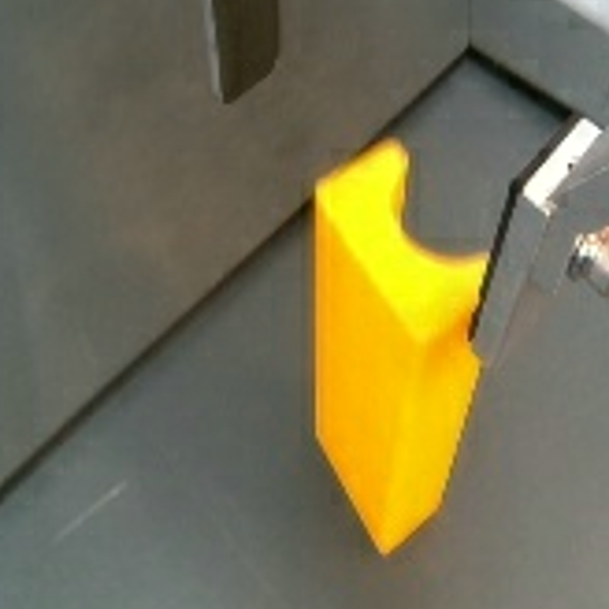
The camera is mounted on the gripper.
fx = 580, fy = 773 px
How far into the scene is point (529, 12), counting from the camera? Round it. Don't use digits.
thirty-three centimetres
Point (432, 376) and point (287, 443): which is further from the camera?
point (287, 443)
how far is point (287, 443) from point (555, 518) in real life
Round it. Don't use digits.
eleven centimetres
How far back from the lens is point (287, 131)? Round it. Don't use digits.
twenty-eight centimetres
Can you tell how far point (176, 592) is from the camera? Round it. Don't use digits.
twenty-one centimetres
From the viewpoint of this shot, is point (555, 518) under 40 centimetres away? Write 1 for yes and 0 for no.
1
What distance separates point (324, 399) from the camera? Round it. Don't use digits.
twenty-one centimetres
